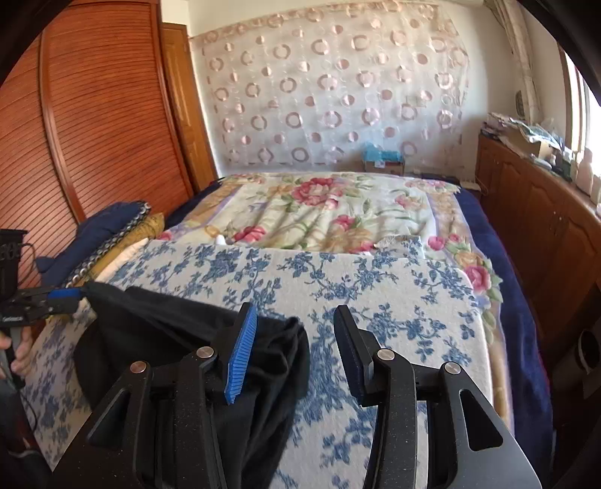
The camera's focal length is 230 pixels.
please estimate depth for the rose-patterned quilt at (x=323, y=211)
Roughly 92.5 cm from the viewpoint.

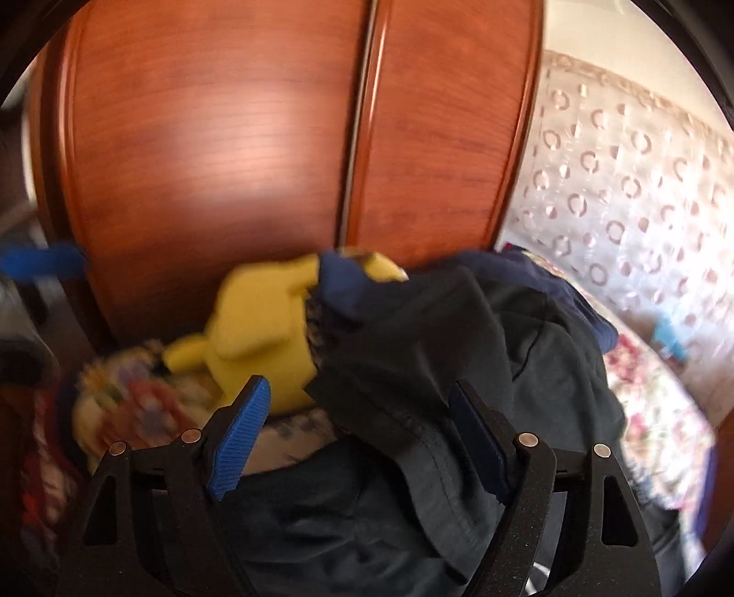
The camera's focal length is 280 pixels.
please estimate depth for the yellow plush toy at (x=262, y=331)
Roughly 36.2 cm from the viewpoint.

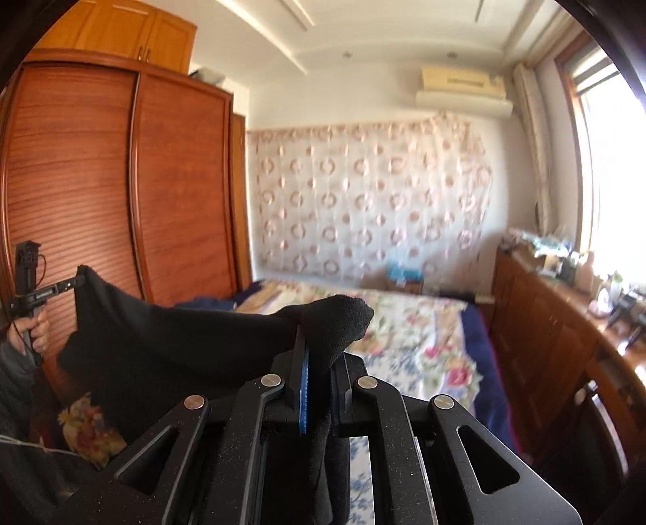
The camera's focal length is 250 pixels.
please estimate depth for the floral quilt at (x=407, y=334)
Roughly 113.6 cm from the viewpoint.

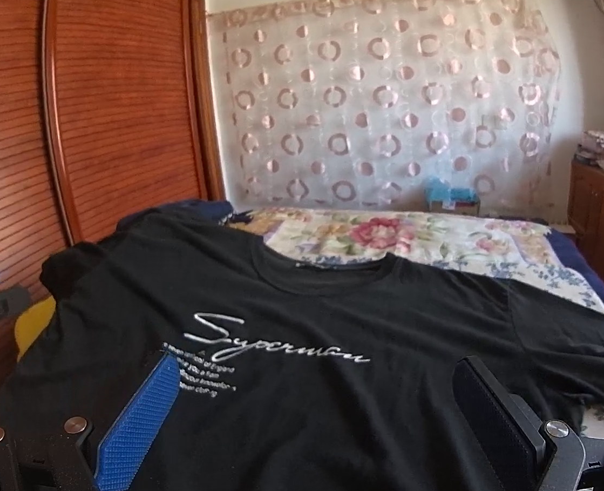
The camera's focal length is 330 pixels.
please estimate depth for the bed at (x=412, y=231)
Roughly 125.4 cm from the viewpoint.

